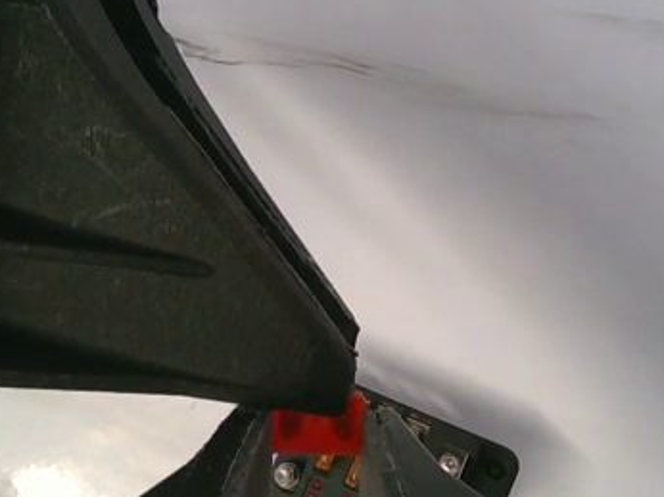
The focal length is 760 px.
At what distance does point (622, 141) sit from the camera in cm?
32.1

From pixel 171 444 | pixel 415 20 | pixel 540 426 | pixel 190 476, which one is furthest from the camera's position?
pixel 415 20

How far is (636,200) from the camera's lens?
31.2 centimetres

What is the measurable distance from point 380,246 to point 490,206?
0.161ft

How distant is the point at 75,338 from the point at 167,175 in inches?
1.34

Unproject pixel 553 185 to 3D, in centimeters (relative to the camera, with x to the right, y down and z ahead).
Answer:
(9.3, -2.6, 32.1)

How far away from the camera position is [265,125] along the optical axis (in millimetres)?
358

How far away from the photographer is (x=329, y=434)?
0.502ft

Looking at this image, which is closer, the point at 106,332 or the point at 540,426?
the point at 106,332

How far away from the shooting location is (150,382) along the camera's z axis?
133 millimetres

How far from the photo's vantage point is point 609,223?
31.1cm

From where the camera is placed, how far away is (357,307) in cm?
32.2

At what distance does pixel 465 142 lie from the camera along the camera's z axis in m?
0.335

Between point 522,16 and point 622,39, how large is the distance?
0.044 metres

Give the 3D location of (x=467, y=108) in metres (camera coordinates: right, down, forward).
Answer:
(0.059, -0.061, 0.340)

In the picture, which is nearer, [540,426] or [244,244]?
[244,244]

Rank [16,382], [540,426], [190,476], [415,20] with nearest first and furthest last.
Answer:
[190,476], [16,382], [540,426], [415,20]

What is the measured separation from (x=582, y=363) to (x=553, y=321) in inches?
0.80

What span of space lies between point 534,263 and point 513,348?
0.036 m

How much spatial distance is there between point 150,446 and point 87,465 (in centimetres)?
3.1

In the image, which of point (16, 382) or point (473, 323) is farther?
point (473, 323)

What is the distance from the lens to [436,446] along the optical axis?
27.3 centimetres

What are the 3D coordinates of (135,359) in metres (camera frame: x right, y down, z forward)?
(-0.035, 0.020, 0.132)
